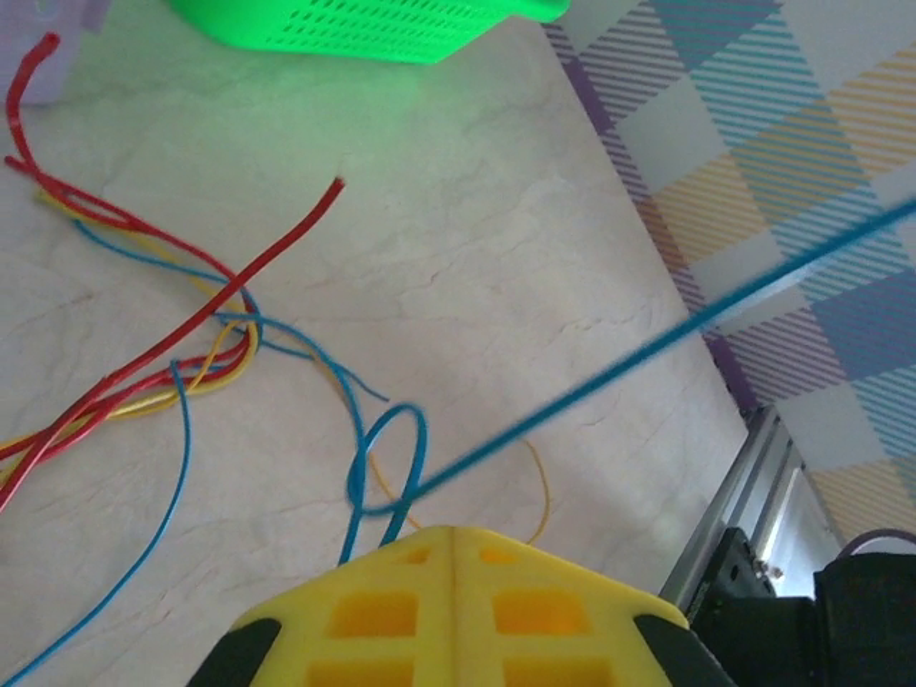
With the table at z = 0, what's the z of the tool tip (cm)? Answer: Around 14.2 cm.
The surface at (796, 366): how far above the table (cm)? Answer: Around 3.8 cm.
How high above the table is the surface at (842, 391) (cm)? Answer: Around 6.6 cm.
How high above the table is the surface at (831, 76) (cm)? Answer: Around 17.2 cm.
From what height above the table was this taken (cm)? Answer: Around 21.7 cm.
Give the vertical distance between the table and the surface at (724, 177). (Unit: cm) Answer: Around 6.0 cm.
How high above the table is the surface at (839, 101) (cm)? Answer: Around 16.8 cm.
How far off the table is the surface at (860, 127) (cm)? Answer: Around 17.4 cm.
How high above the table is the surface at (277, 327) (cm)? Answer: Around 0.0 cm.
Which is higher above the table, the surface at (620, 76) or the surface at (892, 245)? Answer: The surface at (892, 245).
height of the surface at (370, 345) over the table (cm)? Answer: Around 0.0 cm.
